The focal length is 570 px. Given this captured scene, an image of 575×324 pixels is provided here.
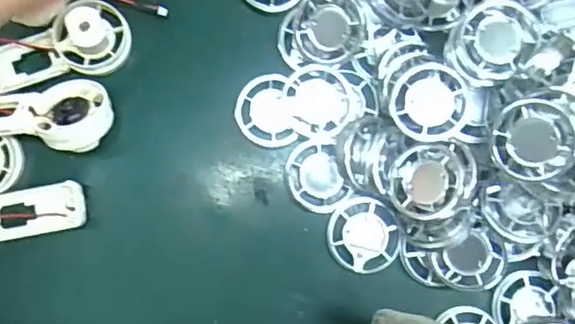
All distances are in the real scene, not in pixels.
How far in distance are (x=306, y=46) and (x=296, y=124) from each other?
0.044 meters

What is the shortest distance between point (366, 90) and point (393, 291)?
0.364 feet

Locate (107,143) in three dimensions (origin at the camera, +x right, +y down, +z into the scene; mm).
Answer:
(-100, -10, 316)

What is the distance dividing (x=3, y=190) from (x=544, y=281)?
292 mm

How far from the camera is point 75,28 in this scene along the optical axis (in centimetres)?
29.4

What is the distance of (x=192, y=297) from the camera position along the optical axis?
0.306m

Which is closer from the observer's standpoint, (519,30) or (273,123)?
(519,30)

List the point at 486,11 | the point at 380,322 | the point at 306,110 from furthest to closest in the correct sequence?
1. the point at 306,110
2. the point at 486,11
3. the point at 380,322

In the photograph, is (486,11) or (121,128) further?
(121,128)

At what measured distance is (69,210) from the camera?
298 millimetres

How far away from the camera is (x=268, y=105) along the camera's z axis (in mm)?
308

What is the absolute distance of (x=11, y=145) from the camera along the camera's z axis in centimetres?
30.4

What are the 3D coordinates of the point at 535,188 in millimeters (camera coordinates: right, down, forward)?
(122, 13, 281)

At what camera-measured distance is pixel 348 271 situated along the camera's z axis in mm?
311

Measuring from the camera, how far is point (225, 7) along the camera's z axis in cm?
31.8

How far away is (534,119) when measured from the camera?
0.268 meters

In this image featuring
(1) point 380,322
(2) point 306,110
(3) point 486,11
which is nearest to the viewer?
(1) point 380,322

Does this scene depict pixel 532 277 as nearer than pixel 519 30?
No

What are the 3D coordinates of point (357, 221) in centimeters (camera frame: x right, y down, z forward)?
(3.8, 3.2, 30.7)

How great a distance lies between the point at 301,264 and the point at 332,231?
0.026 metres

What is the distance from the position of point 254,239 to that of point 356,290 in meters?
0.062

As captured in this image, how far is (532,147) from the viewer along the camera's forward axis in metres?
0.270

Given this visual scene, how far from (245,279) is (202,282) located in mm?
23
